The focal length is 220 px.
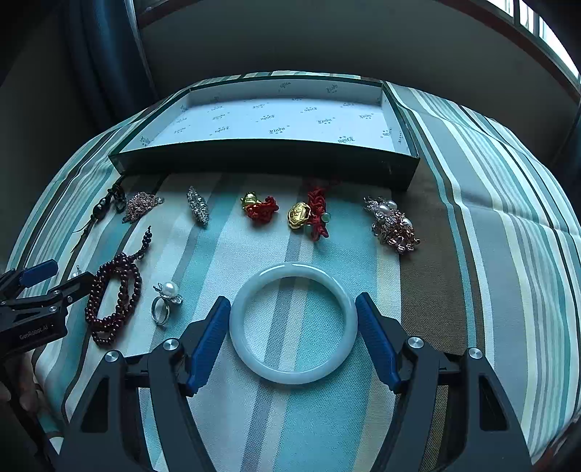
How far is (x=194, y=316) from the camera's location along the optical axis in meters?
0.122

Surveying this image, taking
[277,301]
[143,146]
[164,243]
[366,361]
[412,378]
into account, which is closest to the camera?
[412,378]

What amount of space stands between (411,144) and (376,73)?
2.185 feet

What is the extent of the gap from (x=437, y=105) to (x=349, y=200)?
42.3 centimetres

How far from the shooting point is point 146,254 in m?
0.149

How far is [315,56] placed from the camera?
55.3cm

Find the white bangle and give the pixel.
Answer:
(293,322)

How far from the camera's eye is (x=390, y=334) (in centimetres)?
8.1

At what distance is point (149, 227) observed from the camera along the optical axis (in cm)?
15.1

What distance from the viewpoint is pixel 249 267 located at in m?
0.139

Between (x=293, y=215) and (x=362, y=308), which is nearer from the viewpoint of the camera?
(x=362, y=308)

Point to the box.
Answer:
(264, 155)

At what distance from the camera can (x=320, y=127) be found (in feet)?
0.749

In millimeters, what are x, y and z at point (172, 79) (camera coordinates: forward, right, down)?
(660, -524, -711)

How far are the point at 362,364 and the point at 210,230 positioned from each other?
5.36 inches

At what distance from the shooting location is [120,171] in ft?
0.680

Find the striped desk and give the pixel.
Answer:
[490, 254]

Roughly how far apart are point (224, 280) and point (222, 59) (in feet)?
2.885

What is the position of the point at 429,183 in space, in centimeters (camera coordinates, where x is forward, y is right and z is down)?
(17.1, 12.5, -5.5)

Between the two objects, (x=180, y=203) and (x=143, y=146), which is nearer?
(x=180, y=203)
